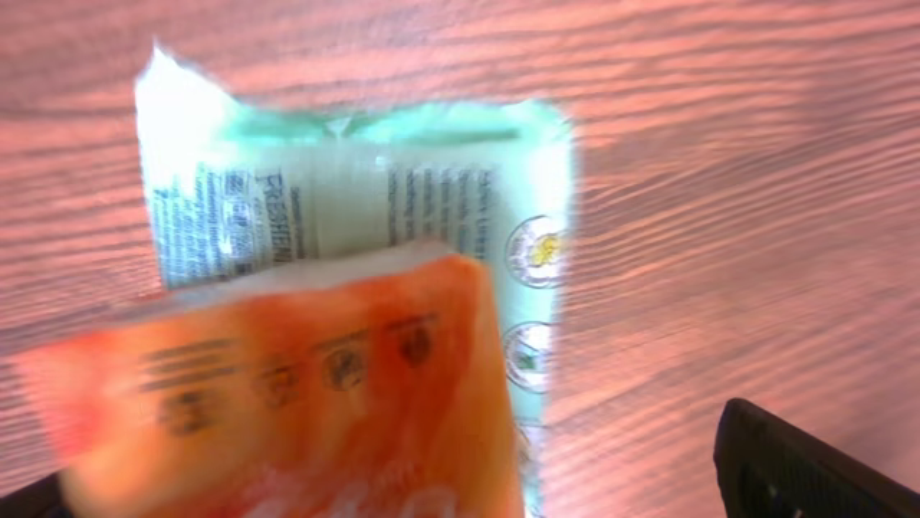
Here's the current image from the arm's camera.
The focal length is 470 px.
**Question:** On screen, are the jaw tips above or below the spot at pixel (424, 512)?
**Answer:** In the photo, the jaw tips are above the spot at pixel (424, 512).

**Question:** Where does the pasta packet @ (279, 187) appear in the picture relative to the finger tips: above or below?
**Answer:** In the picture, the pasta packet @ (279, 187) is above the finger tips.

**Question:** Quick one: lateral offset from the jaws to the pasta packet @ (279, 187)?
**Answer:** It comes to 0.068 m to the left.

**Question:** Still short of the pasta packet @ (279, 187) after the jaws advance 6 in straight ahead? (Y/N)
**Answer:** N

